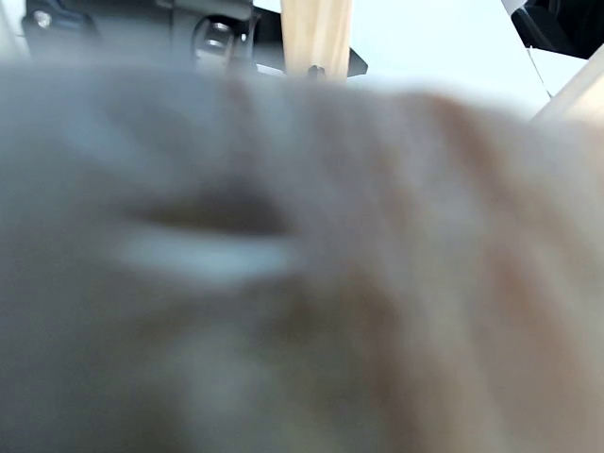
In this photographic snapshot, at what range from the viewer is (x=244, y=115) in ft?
0.30

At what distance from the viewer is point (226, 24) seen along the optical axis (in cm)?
10.2

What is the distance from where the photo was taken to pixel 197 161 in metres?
0.07

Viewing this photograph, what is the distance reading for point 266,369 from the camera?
6.0cm

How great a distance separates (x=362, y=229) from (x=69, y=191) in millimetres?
73

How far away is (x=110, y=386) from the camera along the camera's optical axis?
4.6 cm

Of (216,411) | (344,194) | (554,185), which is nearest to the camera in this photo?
(216,411)

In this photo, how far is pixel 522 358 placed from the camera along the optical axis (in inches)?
2.65

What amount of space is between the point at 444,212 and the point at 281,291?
6.5 centimetres

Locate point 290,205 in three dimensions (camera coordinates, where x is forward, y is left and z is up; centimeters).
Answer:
(7.7, 0.4, 1.0)

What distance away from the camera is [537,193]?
12.5 cm

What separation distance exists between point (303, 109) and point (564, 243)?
10.8 cm

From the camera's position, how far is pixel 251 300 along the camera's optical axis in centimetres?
6.2

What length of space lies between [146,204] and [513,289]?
0.10m

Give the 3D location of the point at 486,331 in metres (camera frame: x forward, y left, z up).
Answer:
(0.070, -0.044, -0.022)

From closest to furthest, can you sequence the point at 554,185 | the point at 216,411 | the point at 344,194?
1. the point at 216,411
2. the point at 344,194
3. the point at 554,185

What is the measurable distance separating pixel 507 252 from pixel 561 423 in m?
0.06

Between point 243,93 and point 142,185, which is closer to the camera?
point 142,185

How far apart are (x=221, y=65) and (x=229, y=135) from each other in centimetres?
4.2

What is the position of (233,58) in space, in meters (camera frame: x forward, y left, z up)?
(0.107, 0.027, 0.067)

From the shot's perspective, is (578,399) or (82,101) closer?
(578,399)

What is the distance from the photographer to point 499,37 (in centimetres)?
37.5

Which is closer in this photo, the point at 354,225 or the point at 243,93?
the point at 354,225
